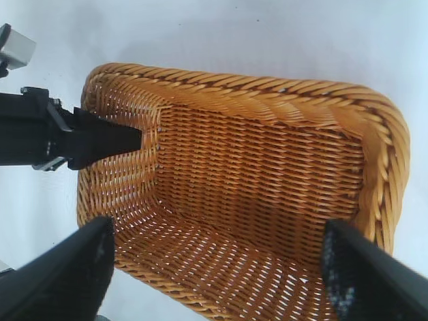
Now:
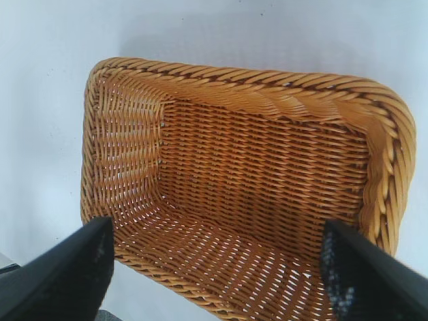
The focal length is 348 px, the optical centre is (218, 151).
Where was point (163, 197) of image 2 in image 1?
[159, 202]
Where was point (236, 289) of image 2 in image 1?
[233, 294]
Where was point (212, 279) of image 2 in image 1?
[209, 285]
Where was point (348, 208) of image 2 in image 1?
[344, 213]
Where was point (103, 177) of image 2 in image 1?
[99, 182]
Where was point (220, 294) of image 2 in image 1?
[217, 299]
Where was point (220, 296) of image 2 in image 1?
[217, 301]
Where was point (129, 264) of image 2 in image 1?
[125, 270]
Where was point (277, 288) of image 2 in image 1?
[274, 293]
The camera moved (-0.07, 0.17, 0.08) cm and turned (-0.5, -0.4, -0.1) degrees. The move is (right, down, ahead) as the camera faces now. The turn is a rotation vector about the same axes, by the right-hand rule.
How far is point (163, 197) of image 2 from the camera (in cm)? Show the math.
In image 1: (159, 202)
Lens distortion: small
With the camera's turn undone = (159, 202) rotated by (0.5, 0.4, 0.1) degrees = (161, 199)
Shift in x = 161 - 163 = -2 px, too small to triangulate
Depth ≈ 39.4 cm
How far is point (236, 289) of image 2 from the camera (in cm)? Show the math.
In image 1: (233, 294)
Lens distortion: small
With the camera's turn undone = (233, 294) rotated by (0.5, 0.4, 0.1) degrees = (235, 291)
Shift in y = 291 - 289 = 2 px, too small to triangulate
Depth ≈ 28.2 cm
